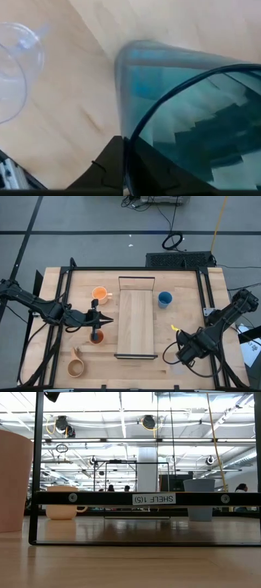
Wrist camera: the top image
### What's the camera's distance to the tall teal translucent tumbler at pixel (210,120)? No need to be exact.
Roughly 130 mm

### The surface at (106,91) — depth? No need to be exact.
Roughly 260 mm

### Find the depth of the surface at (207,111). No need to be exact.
Roughly 131 mm

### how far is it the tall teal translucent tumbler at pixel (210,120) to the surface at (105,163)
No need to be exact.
Roughly 80 mm

